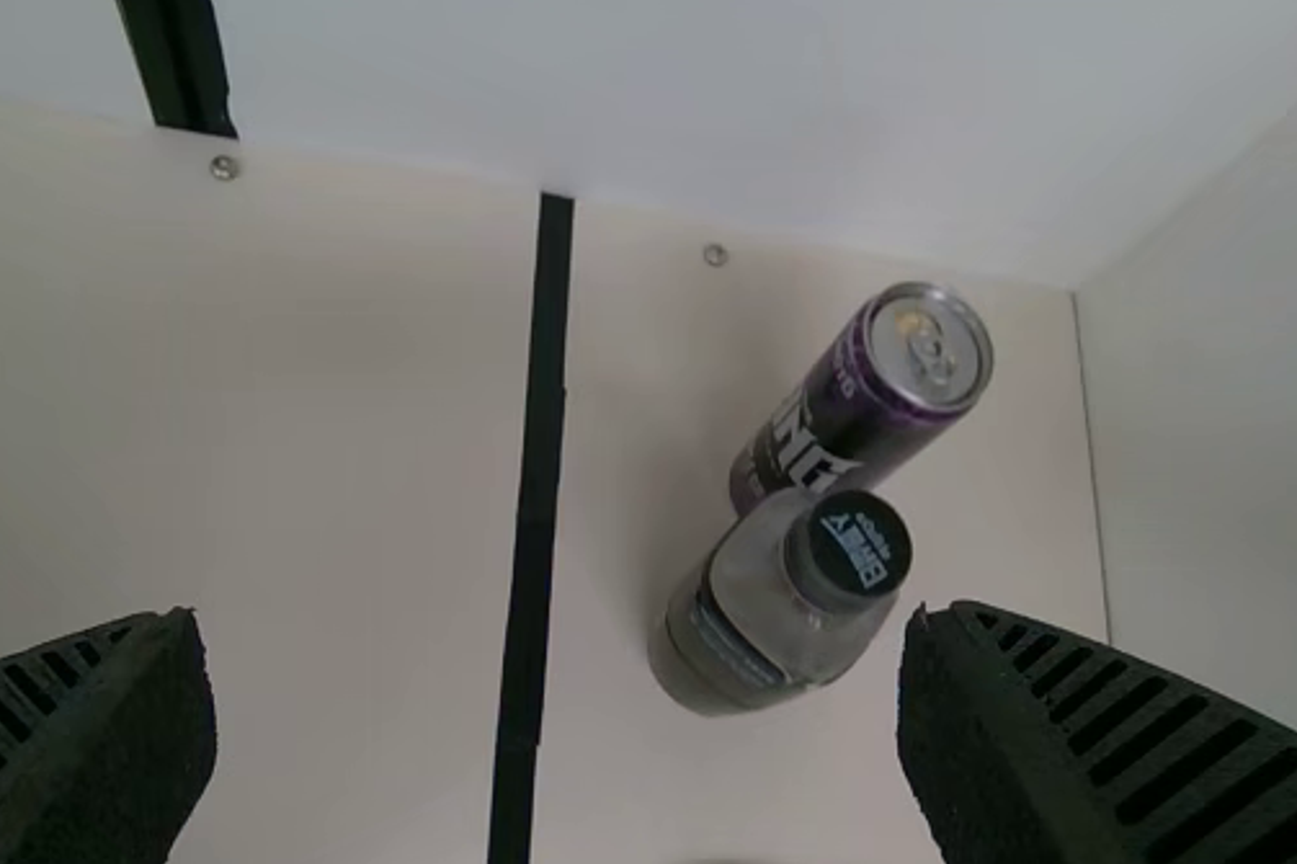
the bottle @ 785,607 span across (inches) ... 2.5
true distance the adjacent purple can @ 911,364 to the bottle @ 785,607 (inches) ... 4.2
the adjacent purple can @ 911,364 camera range (inches) ... 14.9
the bottle @ 785,607 depth (from camera) (inches) ... 13.8
